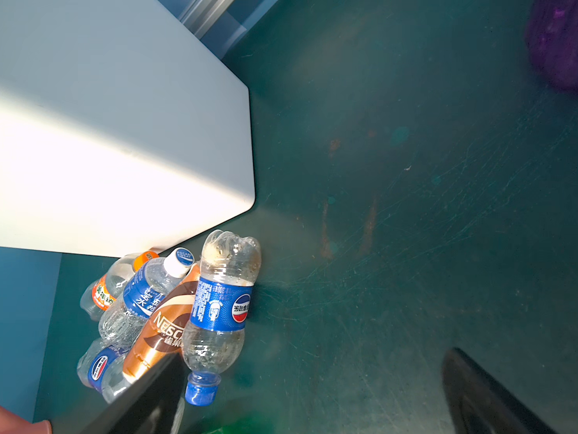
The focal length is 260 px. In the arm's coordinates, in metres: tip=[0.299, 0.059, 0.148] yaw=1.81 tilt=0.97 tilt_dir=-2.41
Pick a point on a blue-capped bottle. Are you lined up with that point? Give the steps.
Blue-capped bottle: pixel (230, 255)
Spot straight below the gripper: (403, 341)
Offset right in the image ≈ -0.139 m
Offset up in the image ≈ 0.070 m
Image right, in the arm's axes = (cos(yaw), sin(yaw)) = (cos(1.81), sin(1.81)) = (-0.237, 0.972)
Image up, in the arm's axes = (-sin(yaw), cos(yaw)) = (-0.972, -0.237)
Move = offset right × image right + offset up × image up = -0.139 × (-0.237, 0.972) + 0.070 × (-0.972, -0.237) = (-0.035, -0.152) m
Goal = tip + move = (0.299, 0.059) + (-0.035, -0.152) = (0.264, -0.093) m
Distance to move = √((-0.035)² + (-0.152)²) = 0.156 m
Lined up (within 0.02 m)? 0.156 ≥ 0.02, so no
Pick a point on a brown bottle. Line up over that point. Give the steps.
Brown bottle: pixel (160, 338)
Spot straight below the gripper: (403, 341)
Offset right in the image ≈ -0.246 m
Offset up in the image ≈ -0.003 m
Image right, in the arm's axes = (cos(yaw), sin(yaw)) = (cos(1.81), sin(1.81)) = (-0.237, 0.972)
Image up, in the arm's axes = (-sin(yaw), cos(yaw)) = (-0.972, -0.237)
Move = offset right × image right + offset up × image up = -0.246 × (-0.237, 0.972) + (-0.003) × (-0.972, -0.237) = (0.061, -0.238) m
Goal = tip + move = (0.299, 0.059) + (0.061, -0.238) = (0.360, -0.179) m
Distance to move = √(0.061² + (-0.238)²) = 0.246 m
Lined up before the move (within 0.02 m)? 0.246 ≥ 0.02, so no
